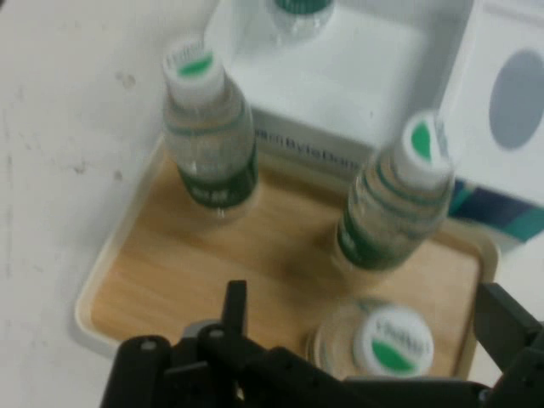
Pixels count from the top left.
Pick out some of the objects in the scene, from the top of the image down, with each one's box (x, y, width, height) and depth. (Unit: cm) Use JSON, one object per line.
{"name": "white cardboard box", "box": [206, 0, 338, 205], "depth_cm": 47.7}
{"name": "clear plastic water bottle", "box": [162, 36, 96, 182], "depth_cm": 30.5}
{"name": "clear plastic water bottle", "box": [334, 111, 120, 165], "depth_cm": 28.5}
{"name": "wooden tray", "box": [76, 147, 422, 230], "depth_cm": 43.0}

